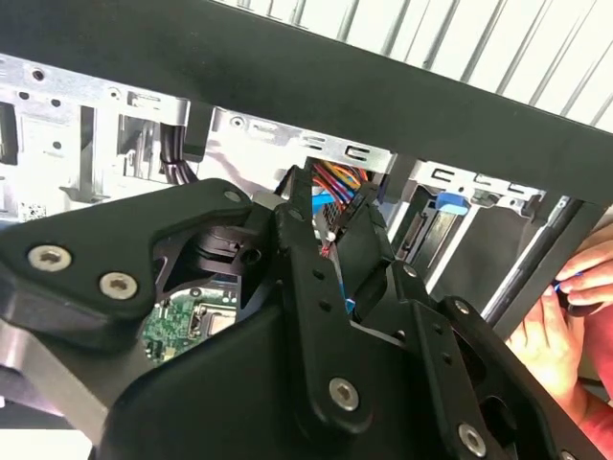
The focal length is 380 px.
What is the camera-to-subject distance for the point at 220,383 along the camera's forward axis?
64 mm

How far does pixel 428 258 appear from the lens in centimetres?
23.7

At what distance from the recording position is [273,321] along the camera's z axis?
0.082m

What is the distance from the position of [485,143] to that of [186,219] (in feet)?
0.479

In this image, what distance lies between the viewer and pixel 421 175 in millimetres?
187

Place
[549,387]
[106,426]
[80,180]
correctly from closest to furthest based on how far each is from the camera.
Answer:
[106,426], [80,180], [549,387]

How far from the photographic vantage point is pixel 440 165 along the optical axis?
0.184 m

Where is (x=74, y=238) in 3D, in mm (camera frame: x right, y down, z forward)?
(-45, 2, 74)

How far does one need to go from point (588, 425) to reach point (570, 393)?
5.60 inches

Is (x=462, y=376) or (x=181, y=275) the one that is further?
(x=181, y=275)

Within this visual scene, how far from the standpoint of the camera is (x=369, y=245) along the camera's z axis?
14.7 centimetres

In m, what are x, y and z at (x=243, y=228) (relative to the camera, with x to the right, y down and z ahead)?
(-0.019, 0.000, 0.116)

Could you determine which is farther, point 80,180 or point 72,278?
point 80,180

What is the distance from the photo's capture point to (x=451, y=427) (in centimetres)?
6.8

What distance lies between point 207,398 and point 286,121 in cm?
12.0

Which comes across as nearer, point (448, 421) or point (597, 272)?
point (448, 421)

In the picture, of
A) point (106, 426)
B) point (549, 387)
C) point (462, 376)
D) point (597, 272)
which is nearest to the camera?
point (106, 426)

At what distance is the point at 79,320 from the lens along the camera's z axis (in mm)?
63

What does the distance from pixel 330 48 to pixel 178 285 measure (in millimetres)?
104

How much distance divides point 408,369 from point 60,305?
7.2 cm

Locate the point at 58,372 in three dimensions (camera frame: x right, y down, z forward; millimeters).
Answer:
(-41, 24, 63)

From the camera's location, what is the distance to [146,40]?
134 mm
